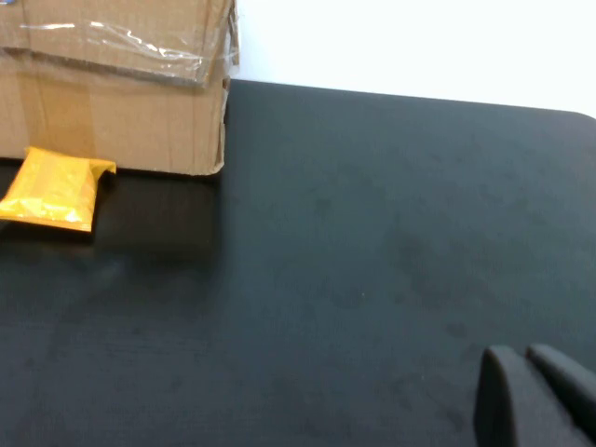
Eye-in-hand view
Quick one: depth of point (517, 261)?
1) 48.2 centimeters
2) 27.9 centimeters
1
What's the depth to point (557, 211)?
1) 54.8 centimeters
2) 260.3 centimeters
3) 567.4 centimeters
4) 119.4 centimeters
1
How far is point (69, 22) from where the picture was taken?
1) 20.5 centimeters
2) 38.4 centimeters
2
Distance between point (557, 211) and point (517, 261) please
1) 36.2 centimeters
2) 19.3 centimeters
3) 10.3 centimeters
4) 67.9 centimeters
3
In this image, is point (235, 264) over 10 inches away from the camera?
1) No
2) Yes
2
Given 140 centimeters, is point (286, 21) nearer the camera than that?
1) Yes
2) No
1
